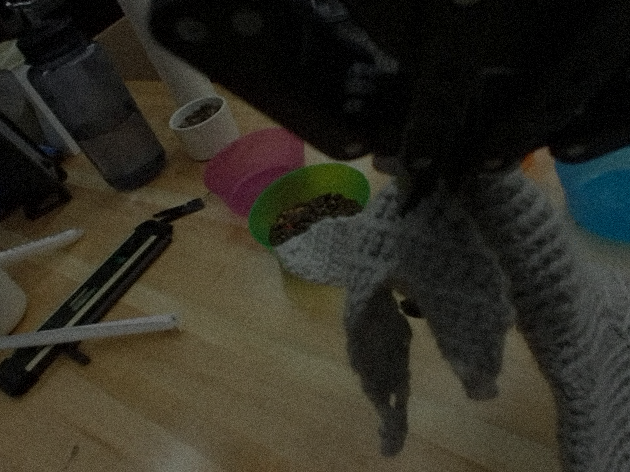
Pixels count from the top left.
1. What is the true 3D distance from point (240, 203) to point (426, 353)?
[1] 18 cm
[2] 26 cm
[2] 26 cm
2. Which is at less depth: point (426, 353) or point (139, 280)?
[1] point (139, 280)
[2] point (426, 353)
[2] point (426, 353)
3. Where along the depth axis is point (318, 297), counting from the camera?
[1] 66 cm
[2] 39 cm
[2] 39 cm
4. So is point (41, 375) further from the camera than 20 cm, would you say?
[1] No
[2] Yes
[2] Yes
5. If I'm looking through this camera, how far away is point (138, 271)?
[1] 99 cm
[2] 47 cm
[2] 47 cm
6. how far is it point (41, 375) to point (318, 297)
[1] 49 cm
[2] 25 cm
[2] 25 cm
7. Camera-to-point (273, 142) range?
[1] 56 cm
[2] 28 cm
[1] 56 cm
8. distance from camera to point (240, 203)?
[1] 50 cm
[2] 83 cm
[1] 50 cm
